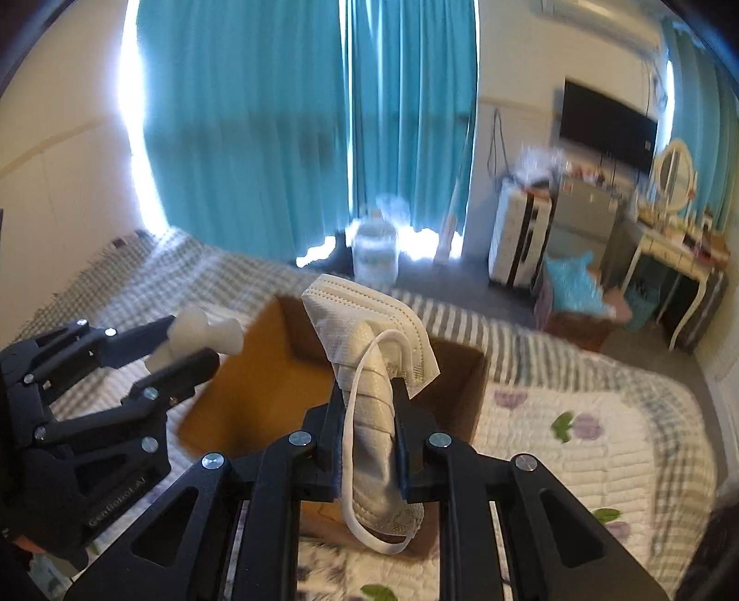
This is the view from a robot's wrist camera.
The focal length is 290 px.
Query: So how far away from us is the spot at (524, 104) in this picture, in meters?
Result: approximately 1.23m
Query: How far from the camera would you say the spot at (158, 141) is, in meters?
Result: approximately 0.69m
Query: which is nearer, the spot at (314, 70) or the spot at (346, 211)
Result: the spot at (314, 70)
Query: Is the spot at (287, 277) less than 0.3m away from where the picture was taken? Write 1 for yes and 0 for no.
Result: 0
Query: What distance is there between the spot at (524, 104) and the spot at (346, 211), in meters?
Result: approximately 1.56m
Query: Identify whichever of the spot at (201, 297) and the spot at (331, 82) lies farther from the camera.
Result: the spot at (331, 82)
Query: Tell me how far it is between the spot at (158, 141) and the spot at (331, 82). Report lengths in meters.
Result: approximately 1.29m
